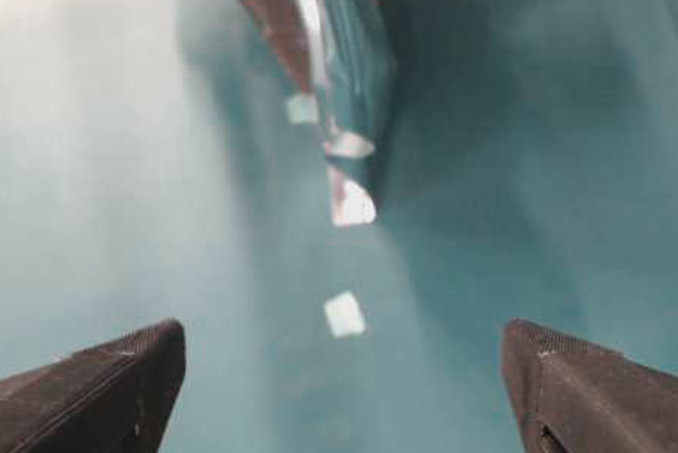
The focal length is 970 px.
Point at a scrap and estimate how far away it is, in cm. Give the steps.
Position in the image: (345, 316)
Edge pixels: (337, 295), (350, 335)
Span in the image = √((350 - 337)² + (335 - 295)²) = 42 px
True span ≈ 1.6 cm
Depth = focal length · true span / span in the image = 970 · 1.6 / 42 = 37.0 cm
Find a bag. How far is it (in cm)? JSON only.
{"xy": [347, 39], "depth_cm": 23.1}
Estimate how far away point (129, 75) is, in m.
0.406
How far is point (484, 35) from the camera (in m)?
0.389
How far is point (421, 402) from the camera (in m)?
0.359
